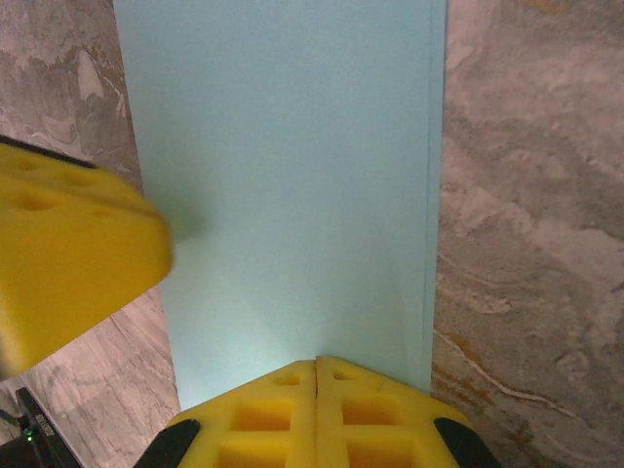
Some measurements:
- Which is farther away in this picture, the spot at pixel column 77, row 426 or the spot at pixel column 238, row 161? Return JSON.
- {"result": "spot at pixel column 77, row 426"}
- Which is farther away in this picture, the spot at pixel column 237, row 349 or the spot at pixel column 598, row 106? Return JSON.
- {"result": "spot at pixel column 237, row 349"}
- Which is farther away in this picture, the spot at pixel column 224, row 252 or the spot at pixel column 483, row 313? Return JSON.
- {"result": "spot at pixel column 224, row 252"}
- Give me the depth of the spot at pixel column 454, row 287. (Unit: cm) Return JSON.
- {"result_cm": 6.7}
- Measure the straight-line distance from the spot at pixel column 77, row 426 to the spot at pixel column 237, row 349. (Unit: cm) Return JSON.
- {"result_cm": 28.3}
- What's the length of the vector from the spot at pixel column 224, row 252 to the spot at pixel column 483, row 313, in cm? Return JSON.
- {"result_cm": 7.2}
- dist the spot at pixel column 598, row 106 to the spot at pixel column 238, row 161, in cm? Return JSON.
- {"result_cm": 7.4}
